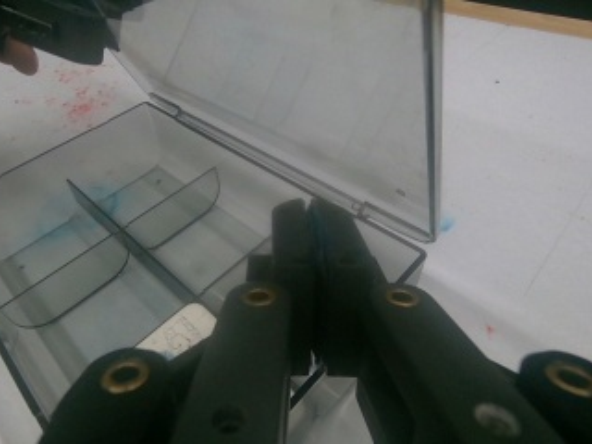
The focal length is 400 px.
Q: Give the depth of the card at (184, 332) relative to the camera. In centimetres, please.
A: About 14.2 centimetres
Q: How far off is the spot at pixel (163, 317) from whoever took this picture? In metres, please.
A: About 0.178 metres
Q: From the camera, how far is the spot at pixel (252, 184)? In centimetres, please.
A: About 20.2 centimetres
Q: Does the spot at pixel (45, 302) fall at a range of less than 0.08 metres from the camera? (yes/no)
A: No
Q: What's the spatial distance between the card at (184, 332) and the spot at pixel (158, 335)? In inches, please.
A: About 0.4 inches
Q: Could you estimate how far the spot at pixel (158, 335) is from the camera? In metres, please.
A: About 0.142 metres
